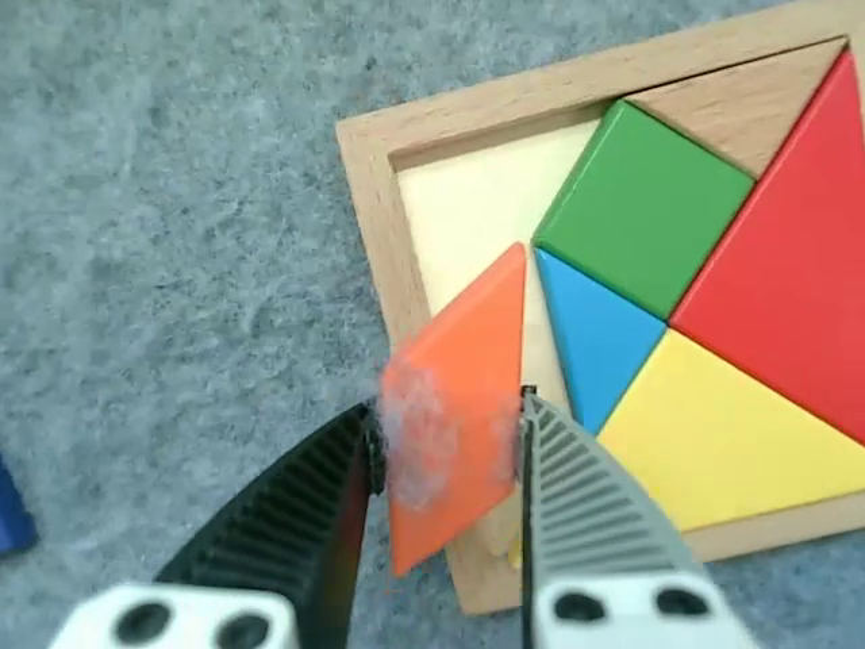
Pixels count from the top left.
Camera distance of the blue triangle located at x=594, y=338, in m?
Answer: 0.138 m
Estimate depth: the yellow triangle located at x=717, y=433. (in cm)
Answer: 14.0 cm
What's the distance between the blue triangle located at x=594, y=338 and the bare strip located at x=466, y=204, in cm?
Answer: 4.2 cm
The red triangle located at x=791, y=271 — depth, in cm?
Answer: 13.5 cm
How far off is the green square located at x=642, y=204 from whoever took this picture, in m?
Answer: 0.133 m
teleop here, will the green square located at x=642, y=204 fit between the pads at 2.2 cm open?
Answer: no
